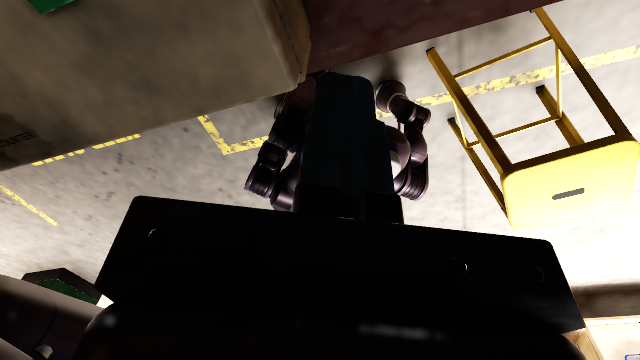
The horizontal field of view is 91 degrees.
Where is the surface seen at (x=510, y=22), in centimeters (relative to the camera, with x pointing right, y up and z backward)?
(67.0, 55.4, -112.0)

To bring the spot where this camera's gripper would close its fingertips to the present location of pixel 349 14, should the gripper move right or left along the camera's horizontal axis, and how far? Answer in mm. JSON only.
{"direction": "right", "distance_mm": 24}

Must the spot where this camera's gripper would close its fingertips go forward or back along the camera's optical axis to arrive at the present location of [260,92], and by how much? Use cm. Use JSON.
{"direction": "forward", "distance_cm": 12.6}

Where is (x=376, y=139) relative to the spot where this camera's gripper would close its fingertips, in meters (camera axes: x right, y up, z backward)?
(0.010, -0.015, 0.033)

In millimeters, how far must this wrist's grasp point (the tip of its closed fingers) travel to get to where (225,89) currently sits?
157

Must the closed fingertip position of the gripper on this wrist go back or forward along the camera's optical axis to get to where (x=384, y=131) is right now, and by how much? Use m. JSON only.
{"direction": "back", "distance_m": 0.030}

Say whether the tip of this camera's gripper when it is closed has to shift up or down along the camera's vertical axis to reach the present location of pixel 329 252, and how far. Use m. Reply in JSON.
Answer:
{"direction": "down", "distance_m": 0.042}

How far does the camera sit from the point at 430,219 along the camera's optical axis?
1932 millimetres

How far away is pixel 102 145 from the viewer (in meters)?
1.645

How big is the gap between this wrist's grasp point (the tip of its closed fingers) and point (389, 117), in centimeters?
135.9

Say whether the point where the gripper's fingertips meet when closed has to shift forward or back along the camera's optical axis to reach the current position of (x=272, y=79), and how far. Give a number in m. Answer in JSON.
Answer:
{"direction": "forward", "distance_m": 0.117}

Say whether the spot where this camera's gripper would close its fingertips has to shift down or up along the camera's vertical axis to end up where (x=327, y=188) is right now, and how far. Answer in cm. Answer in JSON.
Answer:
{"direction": "down", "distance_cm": 2.9}

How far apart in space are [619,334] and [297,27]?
2.989 meters

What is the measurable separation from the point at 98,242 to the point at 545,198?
2.708 m

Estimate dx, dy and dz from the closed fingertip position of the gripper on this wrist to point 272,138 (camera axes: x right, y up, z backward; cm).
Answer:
(-13.4, 8.4, -72.6)

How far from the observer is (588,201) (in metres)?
0.811

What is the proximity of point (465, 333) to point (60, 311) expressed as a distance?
309 millimetres

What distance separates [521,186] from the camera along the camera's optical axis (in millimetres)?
786

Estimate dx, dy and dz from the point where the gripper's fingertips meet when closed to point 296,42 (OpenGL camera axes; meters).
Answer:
(-0.027, 0.091, -0.144)

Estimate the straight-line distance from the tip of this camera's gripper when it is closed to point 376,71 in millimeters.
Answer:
1239
